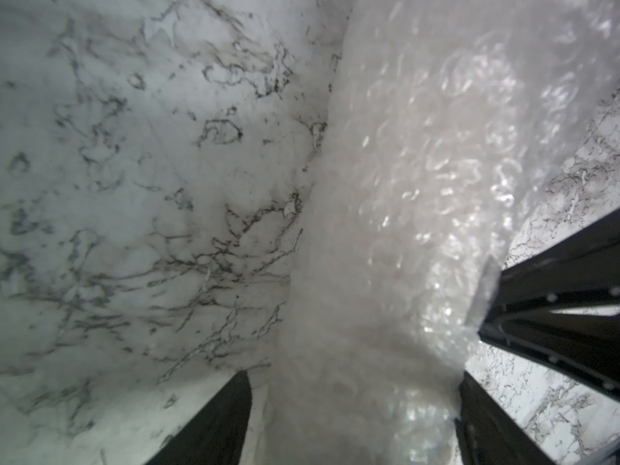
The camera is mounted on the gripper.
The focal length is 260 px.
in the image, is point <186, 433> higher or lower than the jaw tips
Point <186, 433> is lower in the image.
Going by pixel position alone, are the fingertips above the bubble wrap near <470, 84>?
No.
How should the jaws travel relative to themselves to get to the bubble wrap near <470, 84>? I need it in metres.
The gripper-frame move from the fingertips to the bubble wrap near <470, 84> is 0.033m to the right, 0.090m up and 0.014m forward.
